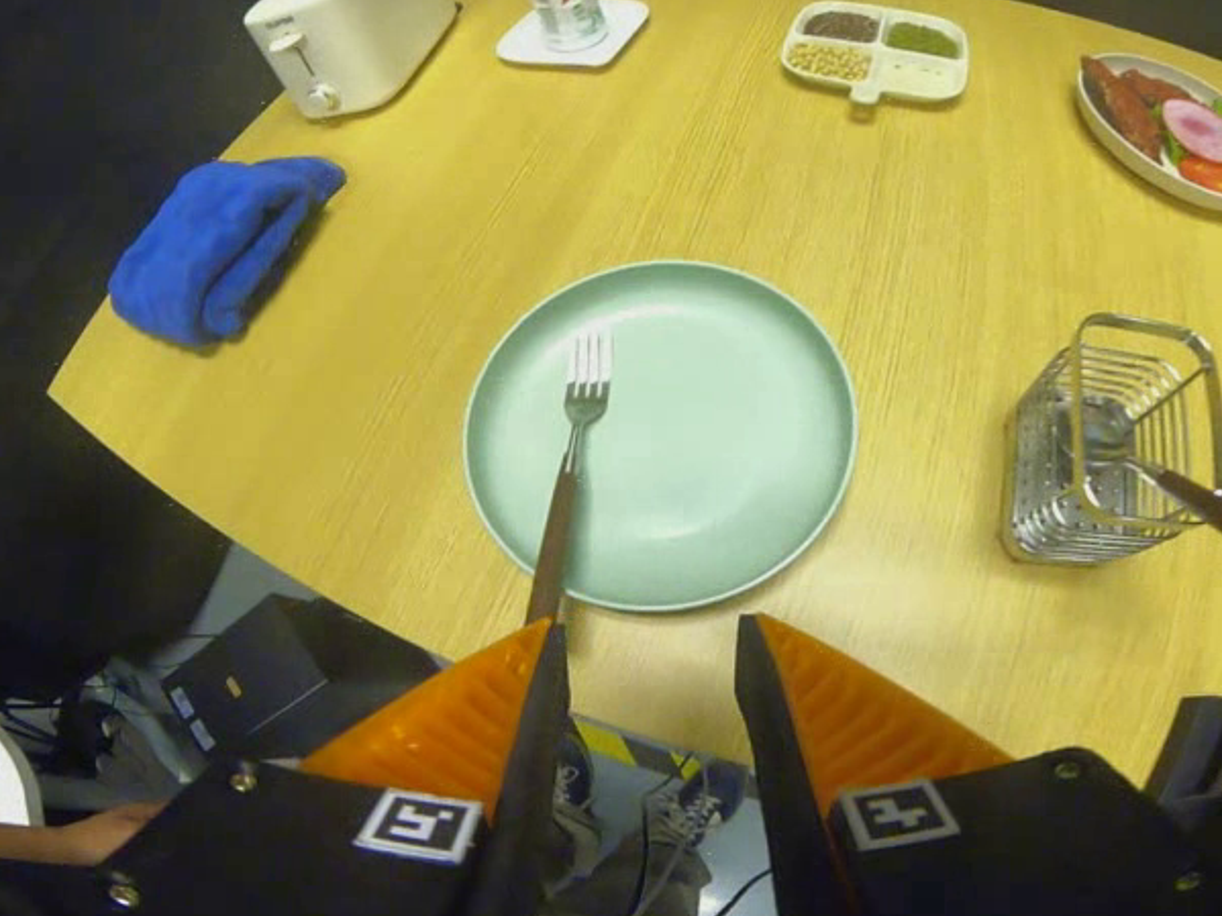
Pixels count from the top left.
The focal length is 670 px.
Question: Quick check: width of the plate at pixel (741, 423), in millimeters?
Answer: 204 mm.

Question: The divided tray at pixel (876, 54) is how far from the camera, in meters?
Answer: 0.489 m.

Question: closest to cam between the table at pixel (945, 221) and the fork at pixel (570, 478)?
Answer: The fork.

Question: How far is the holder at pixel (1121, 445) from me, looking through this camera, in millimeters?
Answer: 274 mm.

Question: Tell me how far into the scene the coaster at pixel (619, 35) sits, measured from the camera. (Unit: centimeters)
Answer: 57.5 cm.

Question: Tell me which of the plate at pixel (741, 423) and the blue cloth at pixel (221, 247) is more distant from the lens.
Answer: The blue cloth.

